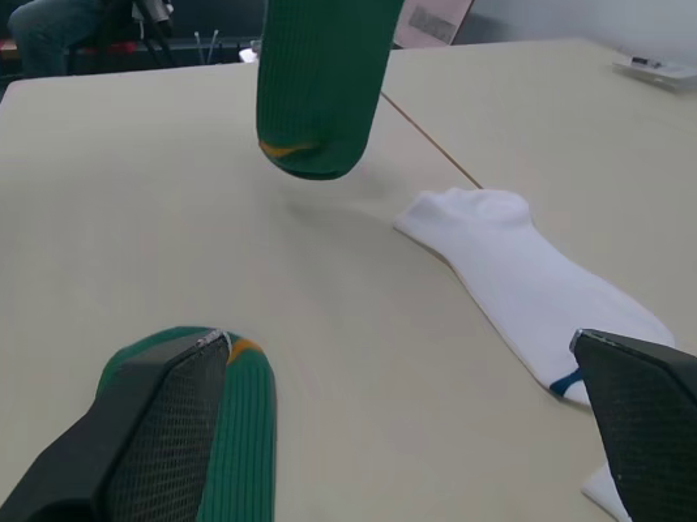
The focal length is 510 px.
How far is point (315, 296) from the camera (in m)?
0.304
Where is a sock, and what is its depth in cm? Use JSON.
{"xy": [328, 34], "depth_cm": 29.1}
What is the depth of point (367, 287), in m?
0.314
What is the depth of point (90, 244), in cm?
33.0
